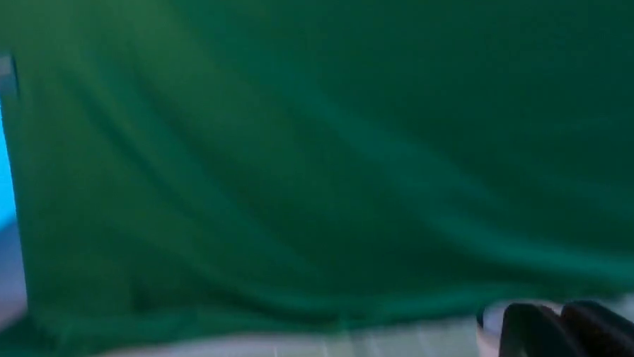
Prompt: Any idea how far pixel (591, 117) is from pixel (182, 274), in centimetres?
Response: 43.7 cm

Prompt: Tell me the distance from the viewpoint to pixel (591, 117). [centimetres]
Response: 63.6 cm

Prompt: How far does the camera sit from pixel (281, 315), in centimetres?
Response: 63.0 cm

Prompt: What's the length of the vector from pixel (431, 98) to pixel (570, 79), in centimetres?
Response: 13.5 cm

Prompt: how far away is pixel (255, 324) from pixel (281, 315)
[centimetres]
Response: 3.0 cm

Prompt: the camera and pixel (431, 98) less than 100 cm apart? Reply YES or NO.
Response: YES

Prompt: camera to pixel (182, 274) distance pls
[centimetres]
Response: 64.8 cm

